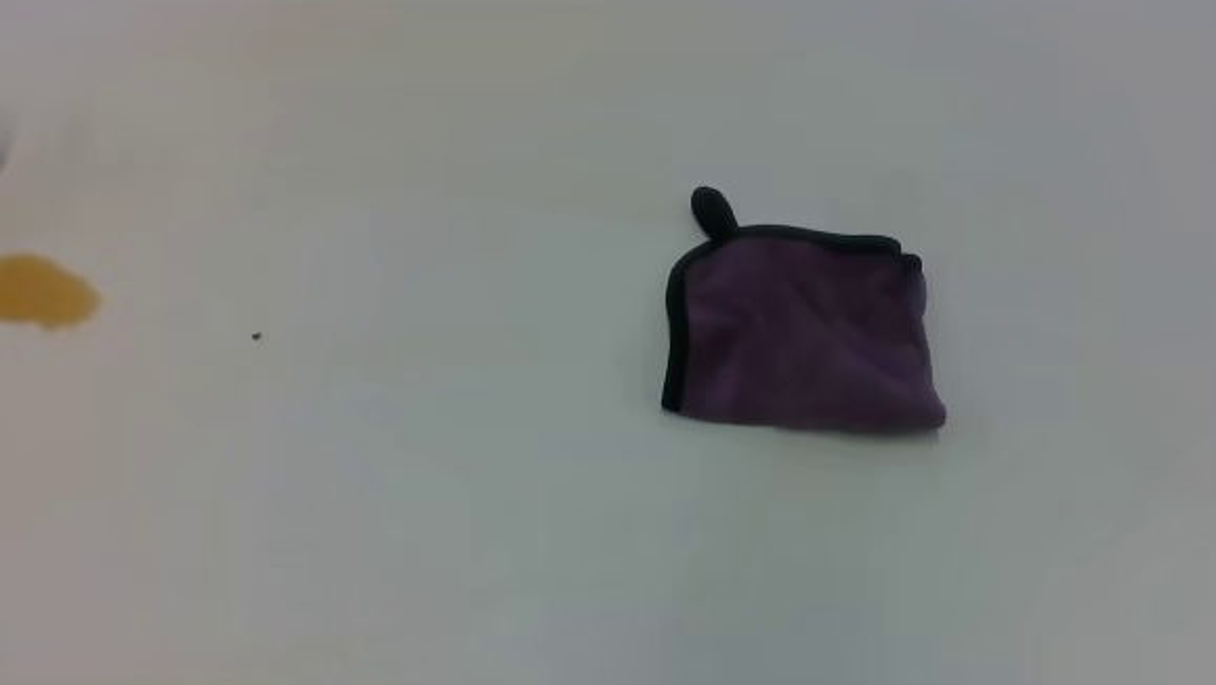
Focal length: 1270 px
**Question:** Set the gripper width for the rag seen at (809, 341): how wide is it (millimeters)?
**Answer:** 120

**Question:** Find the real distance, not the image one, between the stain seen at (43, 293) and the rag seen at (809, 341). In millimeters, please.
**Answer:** 352

